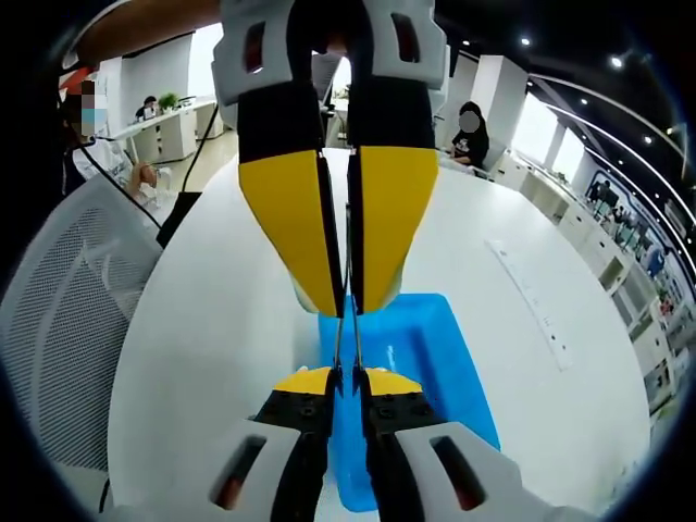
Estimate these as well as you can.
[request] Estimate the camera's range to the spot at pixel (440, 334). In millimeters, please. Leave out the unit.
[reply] 202
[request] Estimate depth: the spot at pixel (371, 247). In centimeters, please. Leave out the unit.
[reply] 6.0
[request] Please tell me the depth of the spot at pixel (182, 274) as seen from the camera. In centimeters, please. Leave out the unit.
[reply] 23.5
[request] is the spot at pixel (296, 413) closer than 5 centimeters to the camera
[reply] No
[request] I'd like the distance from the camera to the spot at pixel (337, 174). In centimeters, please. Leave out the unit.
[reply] 50.7
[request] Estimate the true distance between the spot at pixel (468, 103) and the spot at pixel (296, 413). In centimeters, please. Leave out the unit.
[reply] 227.1
